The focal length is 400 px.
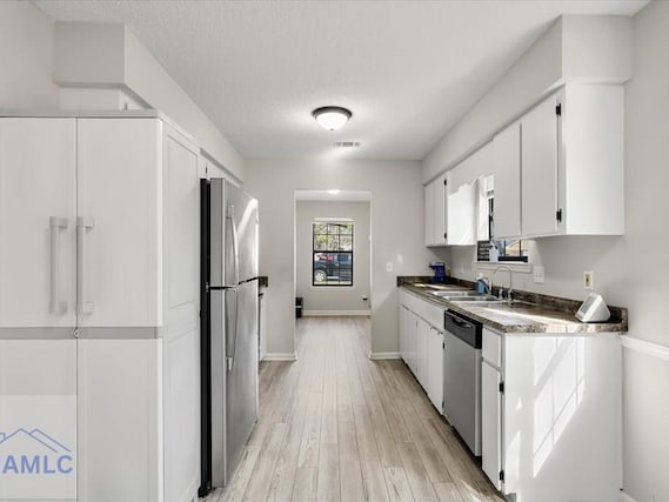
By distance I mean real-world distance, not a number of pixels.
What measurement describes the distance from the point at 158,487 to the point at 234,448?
30.0 inches

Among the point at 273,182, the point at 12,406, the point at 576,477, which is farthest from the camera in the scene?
the point at 273,182

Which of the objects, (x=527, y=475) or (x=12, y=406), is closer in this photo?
(x=12, y=406)

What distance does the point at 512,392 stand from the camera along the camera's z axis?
2.07 m

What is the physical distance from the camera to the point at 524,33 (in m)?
2.19

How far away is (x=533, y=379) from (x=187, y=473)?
184 centimetres

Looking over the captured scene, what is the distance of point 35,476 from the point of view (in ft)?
5.55

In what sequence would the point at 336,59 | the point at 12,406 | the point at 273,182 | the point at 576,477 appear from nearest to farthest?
the point at 12,406, the point at 576,477, the point at 336,59, the point at 273,182

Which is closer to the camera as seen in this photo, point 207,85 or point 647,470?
point 647,470

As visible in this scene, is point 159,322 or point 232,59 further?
point 232,59

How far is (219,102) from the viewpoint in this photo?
10.9 feet

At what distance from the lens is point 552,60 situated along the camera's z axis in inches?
83.0

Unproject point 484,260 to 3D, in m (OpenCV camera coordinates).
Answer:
(1.50, 0.09, 3.89)

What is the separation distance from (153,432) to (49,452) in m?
0.42

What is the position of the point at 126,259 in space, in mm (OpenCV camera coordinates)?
(-876, 35, 1707)

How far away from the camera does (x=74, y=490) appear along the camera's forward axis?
1705mm

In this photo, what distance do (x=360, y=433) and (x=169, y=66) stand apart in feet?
9.48

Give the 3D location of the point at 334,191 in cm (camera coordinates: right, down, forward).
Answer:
(1, -80, 530)

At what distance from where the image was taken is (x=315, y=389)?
3953 millimetres

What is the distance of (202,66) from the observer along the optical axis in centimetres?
266

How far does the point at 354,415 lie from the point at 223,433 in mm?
1319

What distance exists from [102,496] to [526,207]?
268 cm

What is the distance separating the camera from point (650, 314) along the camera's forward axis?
6.19 feet
